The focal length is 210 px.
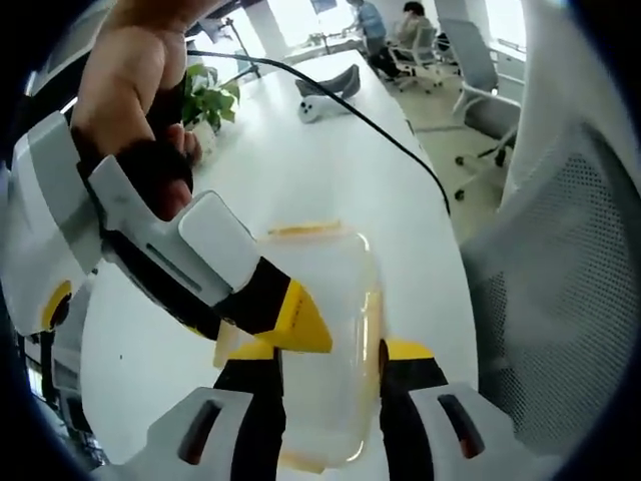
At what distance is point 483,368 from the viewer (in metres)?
0.133

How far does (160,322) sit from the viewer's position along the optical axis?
0.254 meters

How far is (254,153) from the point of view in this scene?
1.402 feet

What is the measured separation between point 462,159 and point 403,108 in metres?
0.965

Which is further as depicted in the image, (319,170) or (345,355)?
(319,170)

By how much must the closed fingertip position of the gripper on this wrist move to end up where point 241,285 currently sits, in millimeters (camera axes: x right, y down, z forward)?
(-26, -36, -57)

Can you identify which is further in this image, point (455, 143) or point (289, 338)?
point (455, 143)

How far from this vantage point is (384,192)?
0.260 metres

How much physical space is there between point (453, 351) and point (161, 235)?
0.691 feet

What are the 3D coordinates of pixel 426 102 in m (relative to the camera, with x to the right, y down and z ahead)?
(1.060, -1.466, 1.714)

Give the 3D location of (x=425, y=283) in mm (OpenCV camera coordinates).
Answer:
(95, 40, 187)

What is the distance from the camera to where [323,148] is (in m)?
0.355

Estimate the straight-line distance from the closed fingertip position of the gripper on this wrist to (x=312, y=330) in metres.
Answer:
0.034

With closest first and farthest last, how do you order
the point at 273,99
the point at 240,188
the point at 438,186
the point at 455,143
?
the point at 438,186, the point at 240,188, the point at 273,99, the point at 455,143

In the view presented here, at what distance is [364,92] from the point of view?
0.471m

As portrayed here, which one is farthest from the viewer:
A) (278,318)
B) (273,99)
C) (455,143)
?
(455,143)

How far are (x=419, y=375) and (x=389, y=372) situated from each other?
12mm

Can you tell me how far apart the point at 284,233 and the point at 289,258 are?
0.118 ft

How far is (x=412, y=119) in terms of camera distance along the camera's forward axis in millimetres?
1583

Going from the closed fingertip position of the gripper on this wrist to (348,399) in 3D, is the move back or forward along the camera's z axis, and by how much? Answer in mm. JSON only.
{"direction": "forward", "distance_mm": 25}

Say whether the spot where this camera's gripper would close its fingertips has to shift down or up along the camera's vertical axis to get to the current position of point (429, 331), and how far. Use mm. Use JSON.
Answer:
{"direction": "down", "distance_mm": 30}

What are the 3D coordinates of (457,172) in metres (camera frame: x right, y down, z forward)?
(0.860, -0.449, 1.150)

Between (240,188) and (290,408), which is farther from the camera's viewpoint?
(240,188)

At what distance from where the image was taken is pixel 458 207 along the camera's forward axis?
103.4 cm

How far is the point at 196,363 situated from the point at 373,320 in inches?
8.86

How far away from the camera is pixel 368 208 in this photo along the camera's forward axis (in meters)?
0.253

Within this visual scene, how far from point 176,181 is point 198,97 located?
0.579 m
